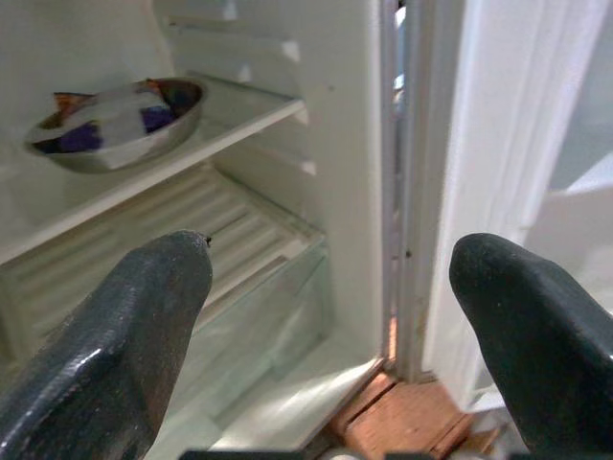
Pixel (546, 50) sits 21.7 centimetres from the camera.
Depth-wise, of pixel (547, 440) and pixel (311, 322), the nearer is pixel (547, 440).
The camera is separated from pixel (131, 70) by 51.4 centimetres.
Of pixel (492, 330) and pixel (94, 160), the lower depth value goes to pixel (492, 330).
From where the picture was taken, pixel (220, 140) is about 35.5 centimetres away.
